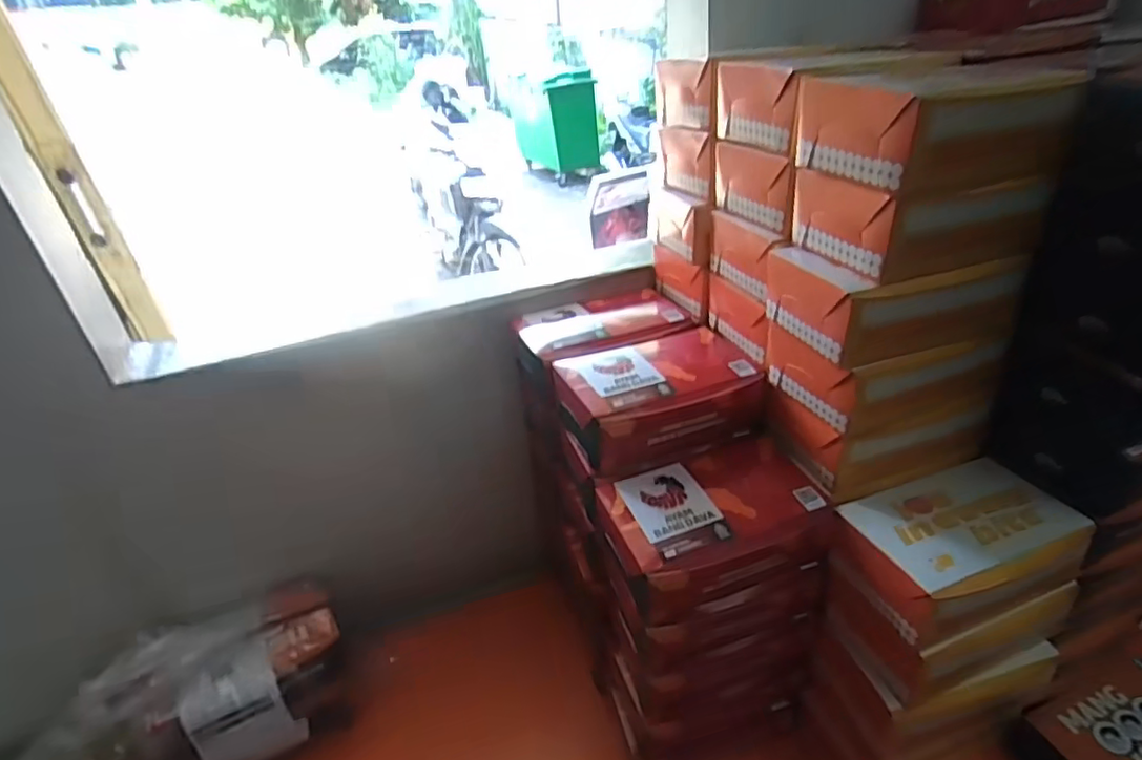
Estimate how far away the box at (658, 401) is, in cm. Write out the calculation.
Edge pixels: (563, 425), (765, 376)
Physical size: about 20.0 cm
Apparent size = sqrt((765 - 563)^2 + (425 - 376)^2) = 208 px
Focal length: about 660 px
Distance = focal length * physical size / apparent size = 660 * 20.0 / 208 = 63.5 cm
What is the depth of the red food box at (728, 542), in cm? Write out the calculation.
Edge pixels: (611, 577), (832, 509)
Physical size: about 19.9 cm
Apparent size = sqrt((832 - 611)^2 + (577 - 509)^2) = 231 px
Distance = focal length * physical size / apparent size = 660 * 19.9 / 231 = 56.9 cm
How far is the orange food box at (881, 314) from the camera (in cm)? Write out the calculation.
Edge pixels: (765, 306), (1014, 316)
Physical size: about 20.4 cm
Apparent size = sqrt((1014 - 765)^2 + (316 - 306)^2) = 249 px
Distance = focal length * physical size / apparent size = 660 * 20.4 / 249 = 54.1 cm
